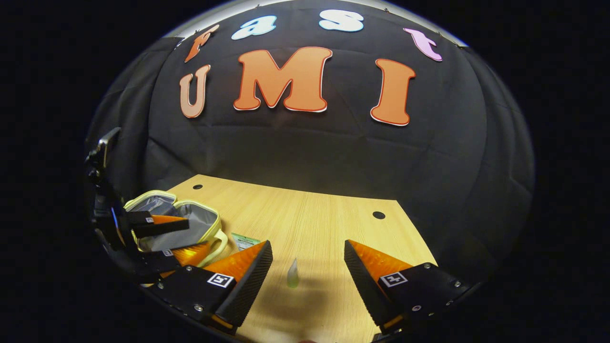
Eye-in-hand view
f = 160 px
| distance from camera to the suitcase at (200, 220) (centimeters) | 38.7 |
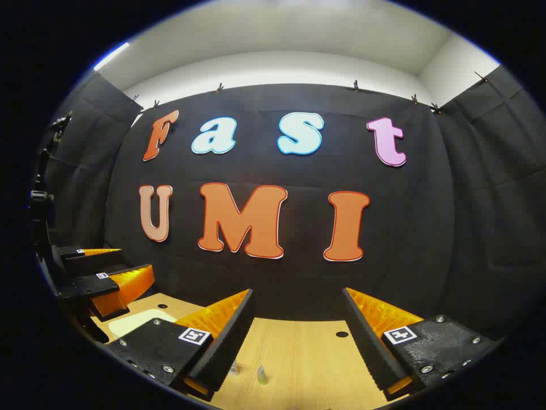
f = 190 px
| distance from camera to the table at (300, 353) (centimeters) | 43.0 |
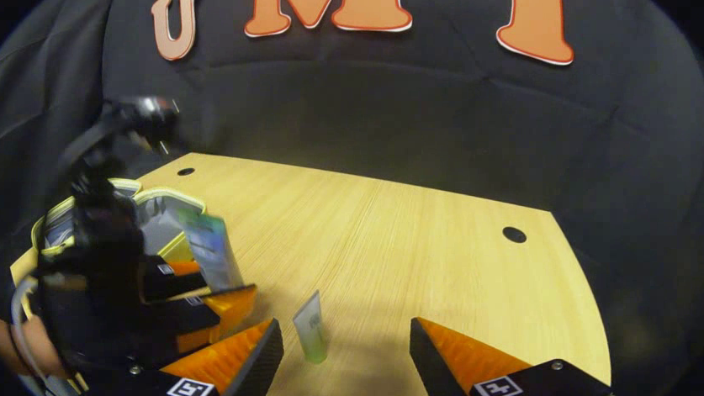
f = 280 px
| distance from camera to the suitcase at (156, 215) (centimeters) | 43.2 |
